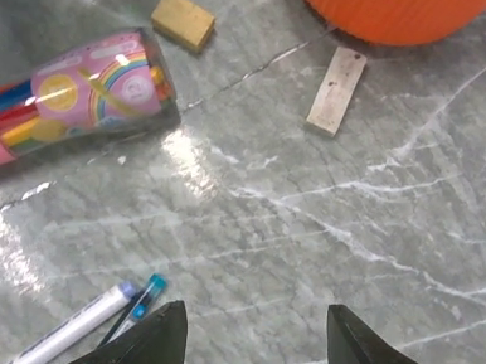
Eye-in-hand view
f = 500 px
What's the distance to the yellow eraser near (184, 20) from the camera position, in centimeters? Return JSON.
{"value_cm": 29.2}
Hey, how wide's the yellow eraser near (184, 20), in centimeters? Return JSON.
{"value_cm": 2.6}
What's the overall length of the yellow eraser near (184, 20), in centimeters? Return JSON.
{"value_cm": 3.6}
